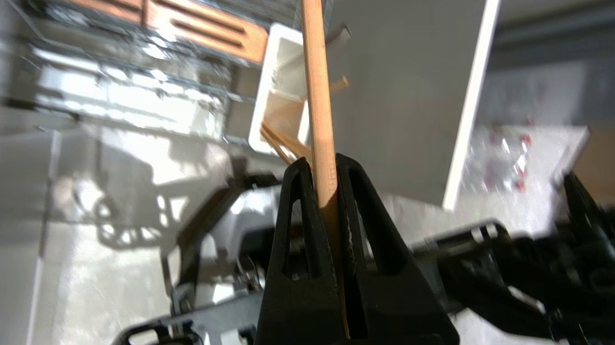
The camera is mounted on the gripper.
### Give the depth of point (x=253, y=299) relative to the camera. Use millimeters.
approx. 521 millimeters

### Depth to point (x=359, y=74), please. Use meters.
approx. 0.557 meters

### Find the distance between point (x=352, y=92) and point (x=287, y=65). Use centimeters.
approx. 11.5 centimeters

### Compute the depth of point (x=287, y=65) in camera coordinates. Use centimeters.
approx. 51.9 centimeters

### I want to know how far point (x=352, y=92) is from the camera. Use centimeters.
approx. 56.7 centimeters

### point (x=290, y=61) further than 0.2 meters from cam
yes

